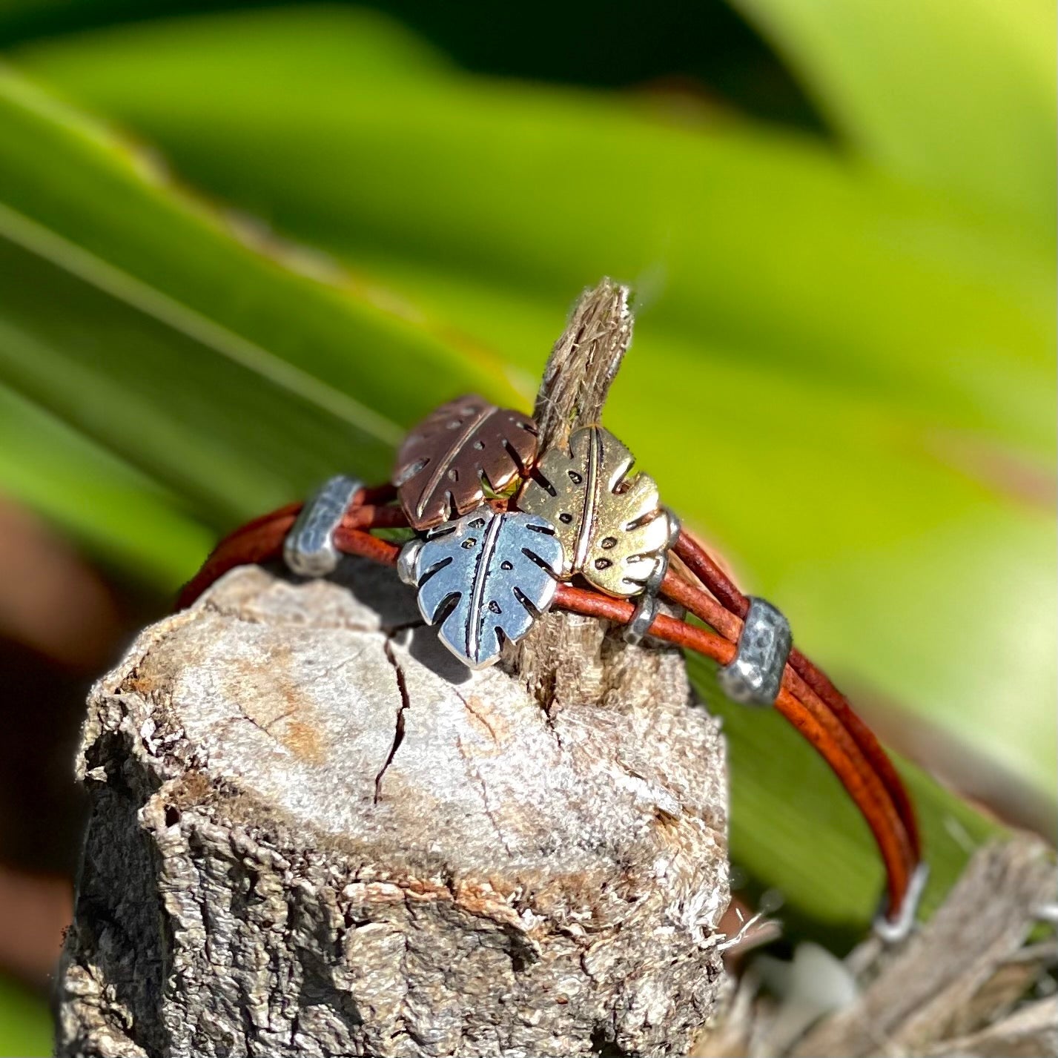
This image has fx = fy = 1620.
Could you tell me whether the silver monstera leaf charm @ x=485, y=580 would fit into a gap 4 centimetres wide? Answer yes or no.
=> yes
What is the direct line distance between the metal spacer bead @ x=758, y=657 and the silver monstera leaf charm @ x=485, y=580?
=> My estimate is 3 centimetres.
